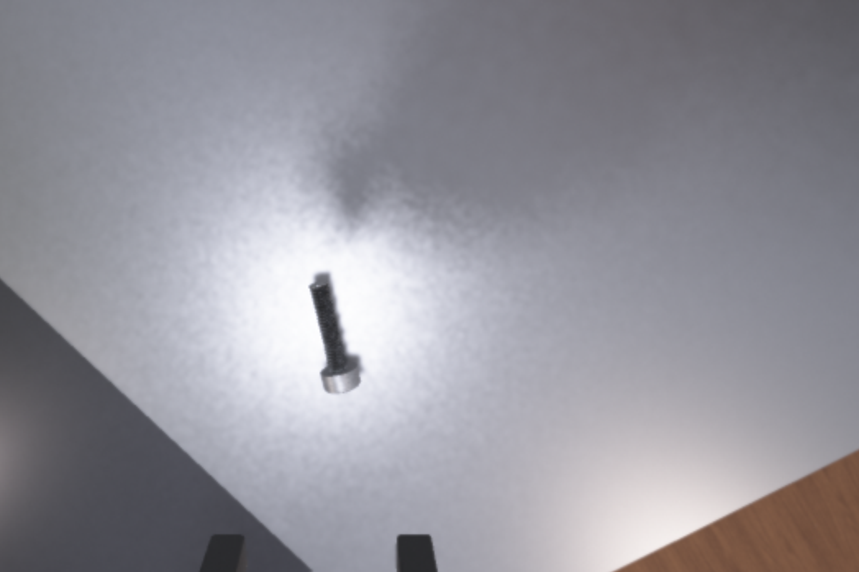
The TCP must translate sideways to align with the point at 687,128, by 18.4 centimetres right.
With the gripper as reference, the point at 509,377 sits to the right.
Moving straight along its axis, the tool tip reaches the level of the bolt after 18.3 centimetres.
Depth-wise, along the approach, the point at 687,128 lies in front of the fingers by 19.7 centimetres.
